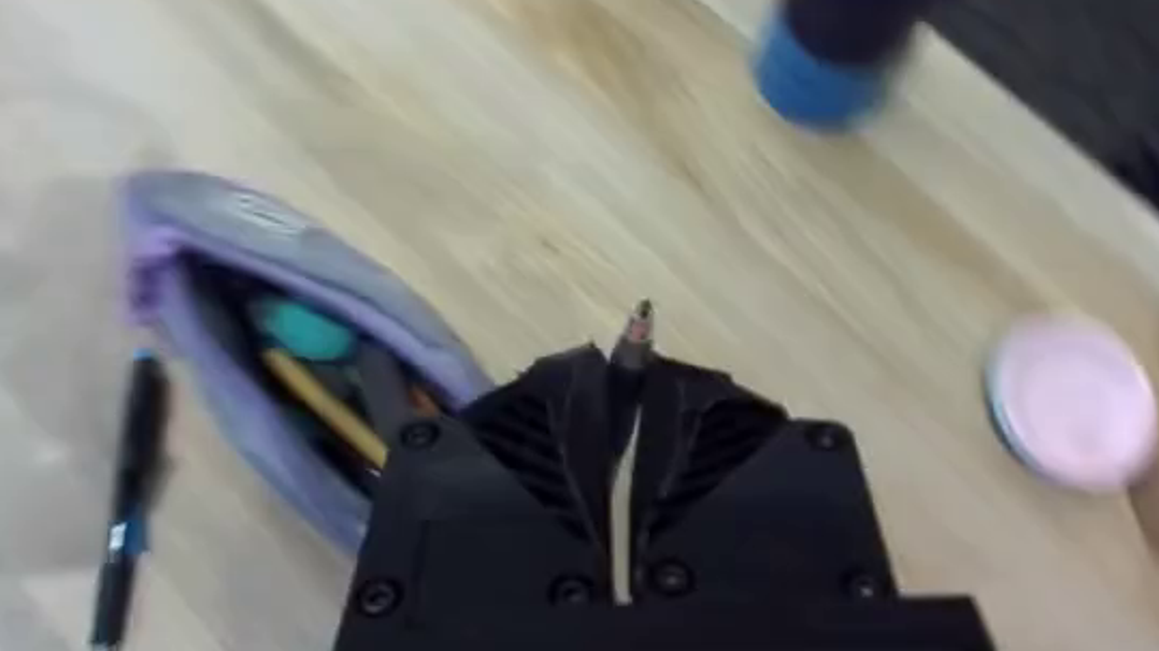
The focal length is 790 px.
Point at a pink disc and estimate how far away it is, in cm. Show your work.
Position in the image: (1074, 398)
Endpoints: (1072, 319), (1072, 484)
Size in pixels = 484 − 319 = 165 px
Actual size ≈ 8.5 cm
Distance = focal length × actual size / size in pixels = 790 × 8.5 / 165 = 40.7 cm
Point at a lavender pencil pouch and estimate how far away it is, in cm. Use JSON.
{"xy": [218, 239], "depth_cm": 30.6}
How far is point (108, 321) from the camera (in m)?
0.385
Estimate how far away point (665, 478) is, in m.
0.156
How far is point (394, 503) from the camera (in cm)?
14.5
